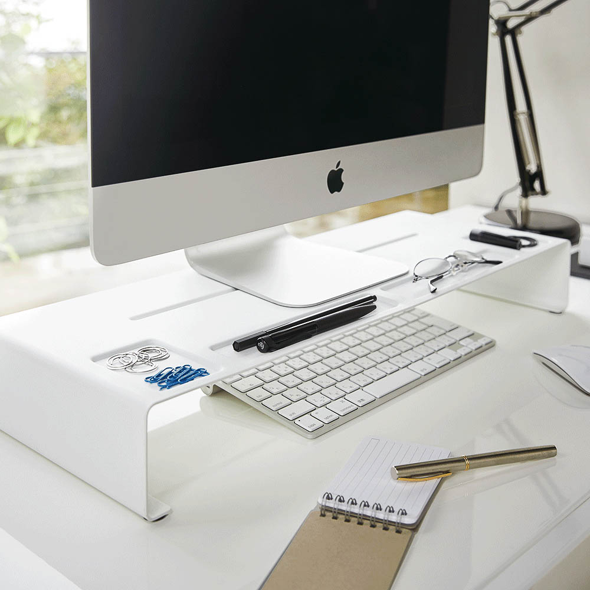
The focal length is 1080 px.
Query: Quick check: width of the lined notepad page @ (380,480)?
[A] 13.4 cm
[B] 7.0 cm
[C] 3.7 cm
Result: B
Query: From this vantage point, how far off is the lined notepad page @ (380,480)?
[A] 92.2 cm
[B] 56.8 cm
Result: A
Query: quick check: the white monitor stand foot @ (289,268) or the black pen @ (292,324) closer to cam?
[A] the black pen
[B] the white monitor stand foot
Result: A
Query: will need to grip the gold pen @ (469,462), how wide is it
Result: 1.1 cm.
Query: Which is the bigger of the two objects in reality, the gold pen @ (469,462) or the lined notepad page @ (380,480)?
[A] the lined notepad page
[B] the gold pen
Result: B
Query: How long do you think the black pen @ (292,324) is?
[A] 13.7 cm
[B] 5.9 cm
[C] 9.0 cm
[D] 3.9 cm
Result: A
